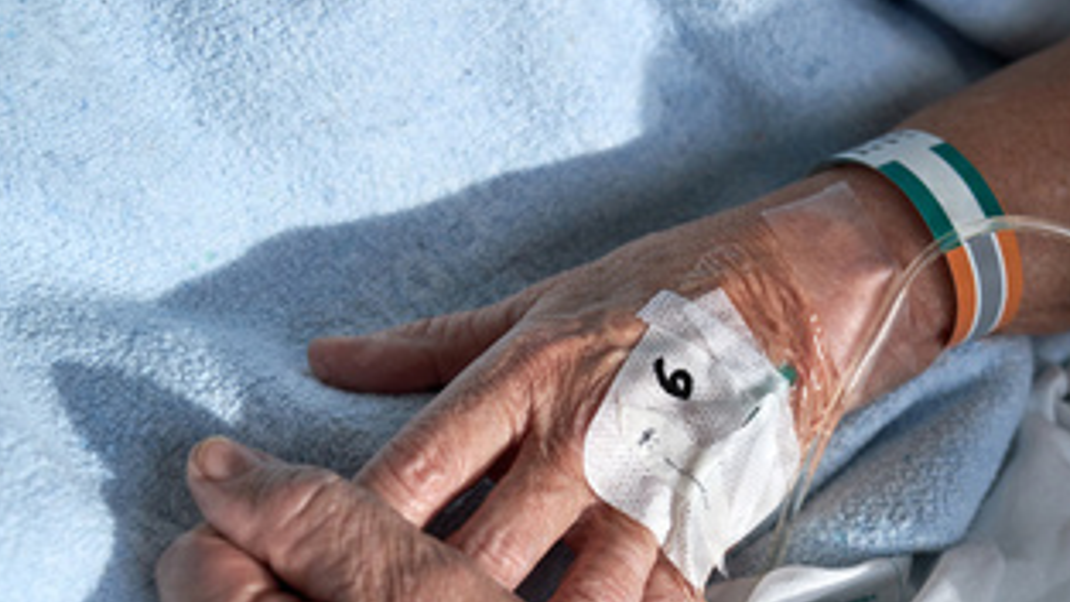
The hospital identification wristband at x=952, y=220 is approximately 2.0 centimetres in width.
The medical tape on hand at x=695, y=432 is roughly 5.4 centimetres across.
The image puts the medical tape on hand at x=695, y=432 at a depth of 47.2 centimetres.
